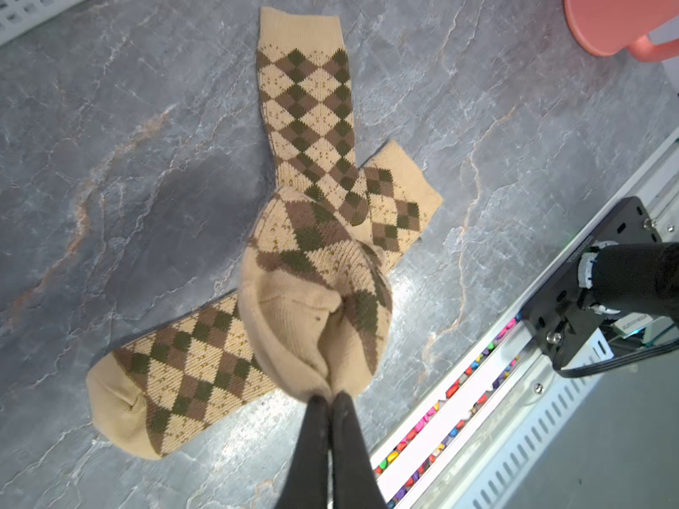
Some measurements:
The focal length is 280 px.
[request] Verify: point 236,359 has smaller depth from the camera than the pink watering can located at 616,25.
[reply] yes
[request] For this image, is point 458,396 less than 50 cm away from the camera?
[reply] yes
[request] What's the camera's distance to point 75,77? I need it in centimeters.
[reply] 18.5 cm
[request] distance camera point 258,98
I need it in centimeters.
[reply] 22.4 cm
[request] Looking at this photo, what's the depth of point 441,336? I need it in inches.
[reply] 10.5 in
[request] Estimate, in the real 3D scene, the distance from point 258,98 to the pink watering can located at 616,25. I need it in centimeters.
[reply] 36.9 cm
